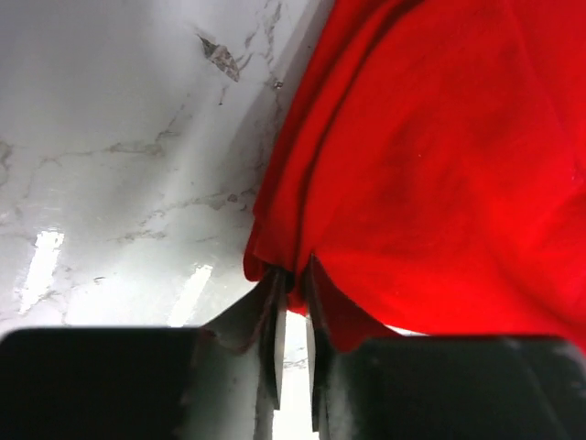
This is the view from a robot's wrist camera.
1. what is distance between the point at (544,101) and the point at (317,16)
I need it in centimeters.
8.6 centimeters
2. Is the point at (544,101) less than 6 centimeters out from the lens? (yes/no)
no
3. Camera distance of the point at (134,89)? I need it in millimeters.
100 millimeters
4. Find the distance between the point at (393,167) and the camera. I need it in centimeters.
13.1 centimeters
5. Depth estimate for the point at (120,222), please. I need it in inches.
4.8 inches
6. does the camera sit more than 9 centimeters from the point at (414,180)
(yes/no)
yes
